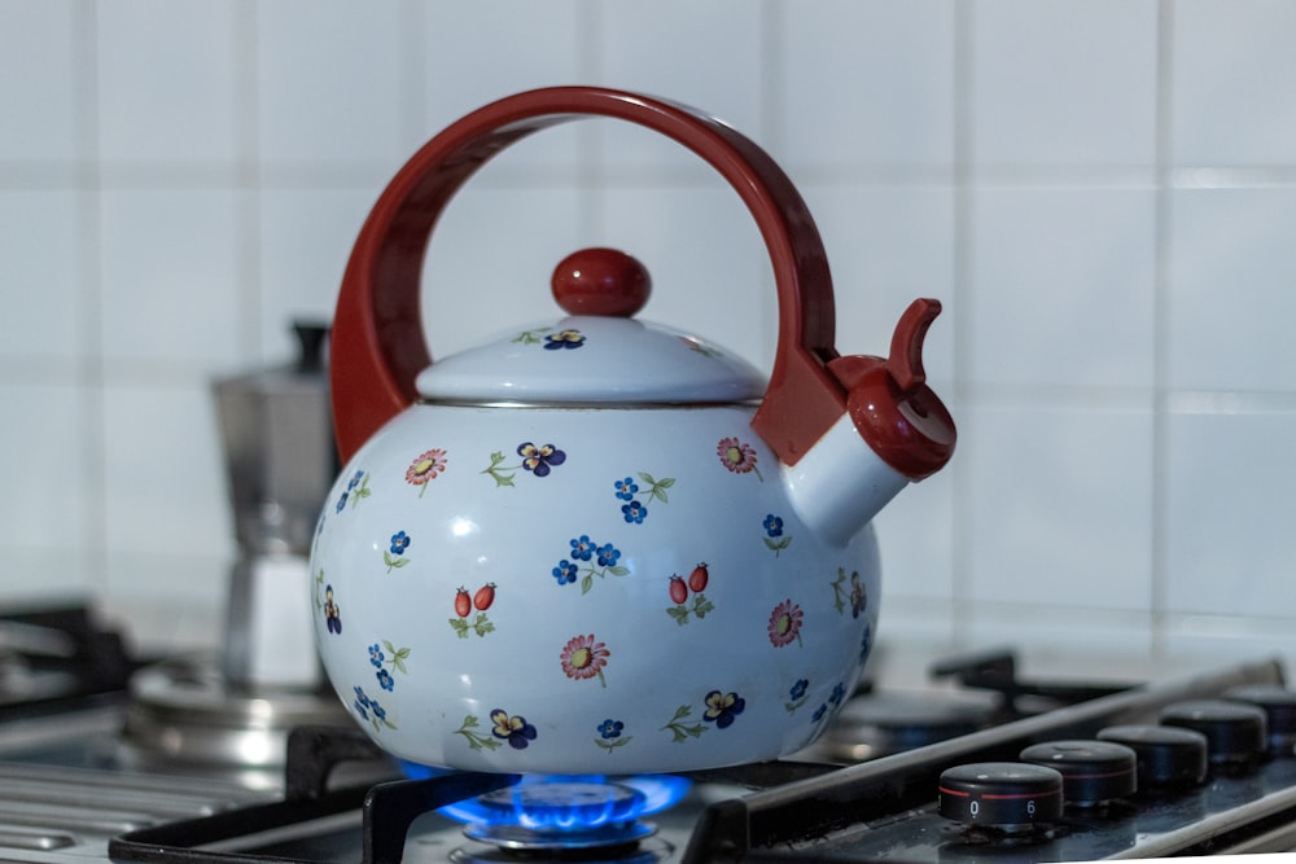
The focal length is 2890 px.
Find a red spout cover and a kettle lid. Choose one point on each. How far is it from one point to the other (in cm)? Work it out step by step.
Red spout cover: at (900, 399), depth ≈ 92.0 cm
Kettle lid: at (595, 350), depth ≈ 95.6 cm
Gap across the image ≈ 9.9 cm
Depth gap = 95.6 - 92.0 = 3.6 cm
Total distance = sqrt(gap across the image^2 + depth gap^2) = sqrt(9.9^2 + 3.6^2) = 10.5 cm
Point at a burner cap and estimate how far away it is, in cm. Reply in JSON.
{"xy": [905, 722], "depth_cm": 118.9}
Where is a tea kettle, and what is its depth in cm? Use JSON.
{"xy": [605, 491], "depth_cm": 91.5}
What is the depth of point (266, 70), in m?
1.62
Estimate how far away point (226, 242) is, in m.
1.63
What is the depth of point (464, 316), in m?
1.54
